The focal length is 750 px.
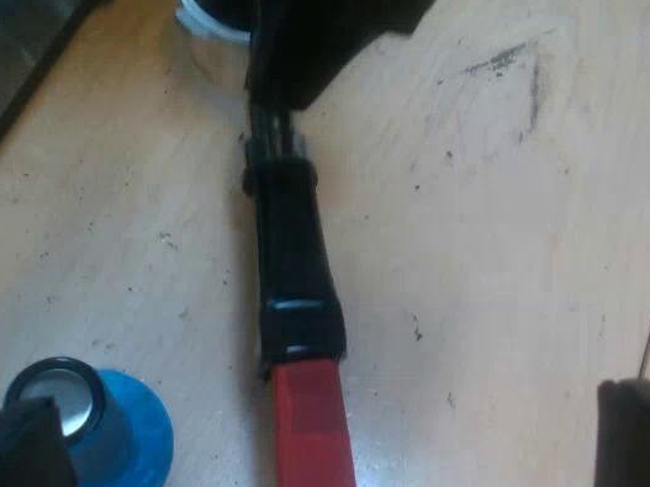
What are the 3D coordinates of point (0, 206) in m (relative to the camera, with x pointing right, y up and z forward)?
(-0.120, 0.014, 0.277)

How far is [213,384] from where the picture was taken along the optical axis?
26.0 centimetres

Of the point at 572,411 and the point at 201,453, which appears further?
the point at 572,411

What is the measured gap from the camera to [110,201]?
284 mm

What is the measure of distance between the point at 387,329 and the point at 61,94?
0.524ft

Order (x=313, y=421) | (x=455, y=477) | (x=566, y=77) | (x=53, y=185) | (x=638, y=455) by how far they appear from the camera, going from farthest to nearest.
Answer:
(x=566, y=77), (x=53, y=185), (x=455, y=477), (x=313, y=421), (x=638, y=455)

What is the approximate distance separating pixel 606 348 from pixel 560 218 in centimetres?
5.5

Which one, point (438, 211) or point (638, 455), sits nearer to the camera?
point (638, 455)

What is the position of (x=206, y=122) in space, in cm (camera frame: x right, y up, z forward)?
(-4.8, 4.9, 30.4)

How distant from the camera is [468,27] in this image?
1.118ft

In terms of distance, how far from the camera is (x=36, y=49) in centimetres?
27.5

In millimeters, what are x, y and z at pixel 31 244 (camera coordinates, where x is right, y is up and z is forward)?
(-107, 0, 273)

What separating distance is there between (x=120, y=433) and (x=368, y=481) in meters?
0.090

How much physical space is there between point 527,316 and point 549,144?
0.079 metres

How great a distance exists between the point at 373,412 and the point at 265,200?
0.276 feet

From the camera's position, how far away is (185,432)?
251 mm

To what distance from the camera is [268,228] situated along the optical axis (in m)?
0.261

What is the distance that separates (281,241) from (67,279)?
80 mm

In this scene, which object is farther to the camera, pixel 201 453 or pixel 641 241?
pixel 641 241

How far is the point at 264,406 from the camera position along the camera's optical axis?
0.259 metres

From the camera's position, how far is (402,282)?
0.935 ft

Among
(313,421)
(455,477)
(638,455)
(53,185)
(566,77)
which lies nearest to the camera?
(638,455)

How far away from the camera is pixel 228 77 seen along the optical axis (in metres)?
0.314
